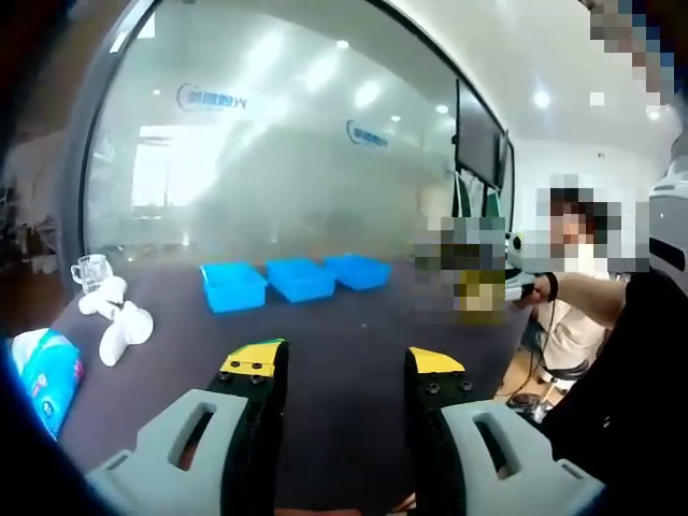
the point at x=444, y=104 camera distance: 122.1 cm.
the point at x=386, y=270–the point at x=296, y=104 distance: 63.9 cm.
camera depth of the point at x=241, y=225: 65.5 cm.
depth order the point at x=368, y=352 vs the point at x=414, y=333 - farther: The point at x=414, y=333.
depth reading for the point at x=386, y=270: 61.6 cm.
